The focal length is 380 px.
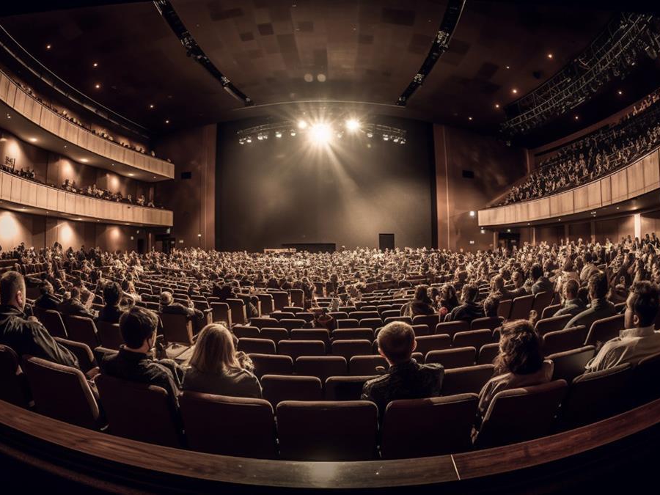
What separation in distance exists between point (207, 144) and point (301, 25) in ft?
44.6

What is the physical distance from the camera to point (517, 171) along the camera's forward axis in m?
28.6

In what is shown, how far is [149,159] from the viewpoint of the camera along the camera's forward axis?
947 inches

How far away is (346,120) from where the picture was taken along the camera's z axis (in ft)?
81.7

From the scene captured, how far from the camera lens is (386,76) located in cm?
2011

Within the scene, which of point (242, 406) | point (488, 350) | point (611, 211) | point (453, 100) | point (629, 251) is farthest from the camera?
point (453, 100)

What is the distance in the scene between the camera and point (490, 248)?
88.3ft

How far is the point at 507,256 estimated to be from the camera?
844 inches

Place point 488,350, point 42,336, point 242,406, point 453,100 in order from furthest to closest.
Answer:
point 453,100
point 488,350
point 42,336
point 242,406

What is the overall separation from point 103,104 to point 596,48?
2473 centimetres

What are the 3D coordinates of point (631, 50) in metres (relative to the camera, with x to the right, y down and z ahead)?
(10.19, -6.71, 13.84)

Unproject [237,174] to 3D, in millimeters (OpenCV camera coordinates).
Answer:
(-6844, -5341, 26914)

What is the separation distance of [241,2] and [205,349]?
15.4 metres

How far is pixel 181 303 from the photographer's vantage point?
20.5 ft

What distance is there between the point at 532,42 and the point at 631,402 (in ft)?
57.6

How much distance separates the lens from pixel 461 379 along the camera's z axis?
8.89 feet

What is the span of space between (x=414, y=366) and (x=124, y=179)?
27.7 meters

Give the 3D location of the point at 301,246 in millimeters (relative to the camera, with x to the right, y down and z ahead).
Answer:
(-2184, -115, 26834)

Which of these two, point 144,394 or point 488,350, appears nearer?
point 144,394

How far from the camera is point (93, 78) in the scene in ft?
60.1

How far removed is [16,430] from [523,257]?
16.2m

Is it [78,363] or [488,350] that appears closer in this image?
[78,363]

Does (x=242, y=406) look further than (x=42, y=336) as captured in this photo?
No
